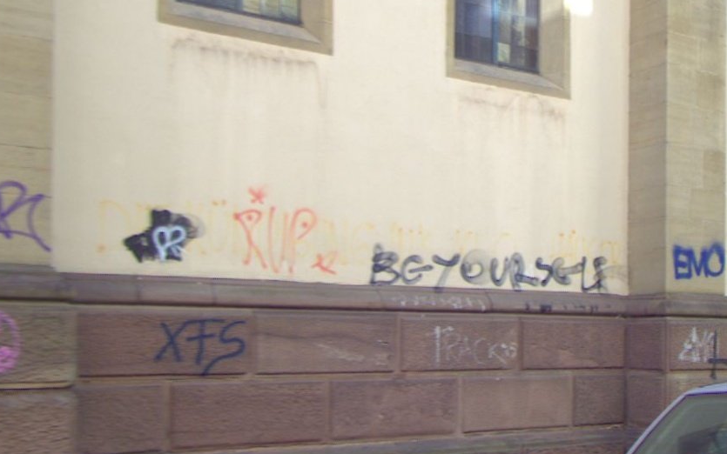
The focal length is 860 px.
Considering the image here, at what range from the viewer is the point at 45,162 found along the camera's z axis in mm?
5915

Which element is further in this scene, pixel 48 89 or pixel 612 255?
pixel 612 255

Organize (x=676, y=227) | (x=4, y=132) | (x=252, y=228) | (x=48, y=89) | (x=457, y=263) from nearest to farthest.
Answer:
(x=4, y=132) → (x=48, y=89) → (x=252, y=228) → (x=457, y=263) → (x=676, y=227)

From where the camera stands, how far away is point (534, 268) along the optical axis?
7.69 metres

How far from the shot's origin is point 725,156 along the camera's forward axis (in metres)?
8.92

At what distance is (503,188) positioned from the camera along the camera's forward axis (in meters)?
7.60

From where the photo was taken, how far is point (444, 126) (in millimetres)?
7397

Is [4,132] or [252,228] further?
[252,228]

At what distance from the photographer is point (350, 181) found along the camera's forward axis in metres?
6.92

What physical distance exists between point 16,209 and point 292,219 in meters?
2.02

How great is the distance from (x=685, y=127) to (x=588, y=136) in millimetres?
916

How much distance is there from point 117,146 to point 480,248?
3.05 metres

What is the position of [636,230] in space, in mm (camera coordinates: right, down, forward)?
(2576, 22, 7962)

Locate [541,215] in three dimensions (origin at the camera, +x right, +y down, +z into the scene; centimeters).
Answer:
(162, -10, 775)

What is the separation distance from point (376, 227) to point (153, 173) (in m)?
1.78

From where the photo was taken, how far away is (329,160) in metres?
6.88

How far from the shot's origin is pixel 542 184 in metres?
7.78

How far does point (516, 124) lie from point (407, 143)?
116 cm

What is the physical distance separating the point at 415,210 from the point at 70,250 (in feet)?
8.91

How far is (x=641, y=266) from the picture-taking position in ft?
25.8

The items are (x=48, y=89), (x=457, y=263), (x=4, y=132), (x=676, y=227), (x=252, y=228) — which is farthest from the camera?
(x=676, y=227)

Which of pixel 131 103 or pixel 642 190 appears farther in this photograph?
pixel 642 190

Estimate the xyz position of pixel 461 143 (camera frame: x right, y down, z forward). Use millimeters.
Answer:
(848, -675, 7416)
